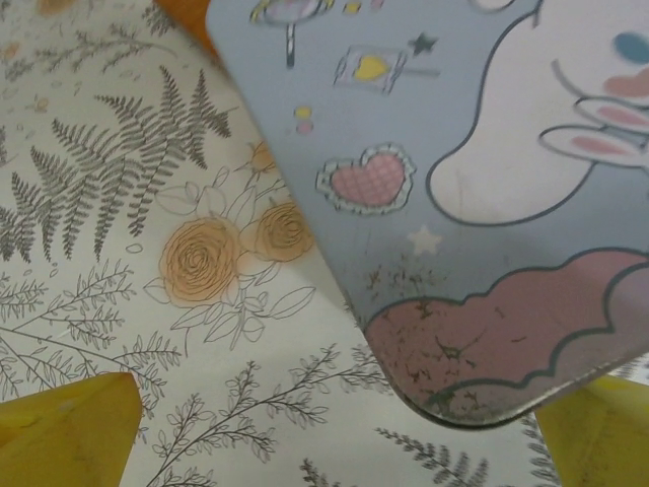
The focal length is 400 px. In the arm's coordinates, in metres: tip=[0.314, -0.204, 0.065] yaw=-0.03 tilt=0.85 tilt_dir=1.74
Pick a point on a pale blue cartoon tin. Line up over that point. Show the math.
Pale blue cartoon tin: pixel (477, 152)
Going straight down, the gripper lands at: (366, 391)
Gap right in the picture ≈ 0.035 m
Gap up in the picture ≈ 0.041 m
Picture right, in the arm's axes = (cos(yaw), sin(yaw)) = (cos(-0.03), sin(-0.03)) = (1.000, -0.030)
Picture up, in the arm's axes = (-sin(yaw), cos(yaw)) = (0.030, 1.000)
Move = gap right × picture right + gap up × picture up = 0.035 × (1.000, -0.030) + 0.041 × (0.030, 1.000) = (0.036, 0.040) m
Target = tip + move = (0.314, -0.204) + (0.036, 0.040) = (0.350, -0.164) m
Distance to move = √(0.036² + 0.040²) = 0.054 m
Lined up before moving (within 0.02 m)? 0.054 ≥ 0.02, so no
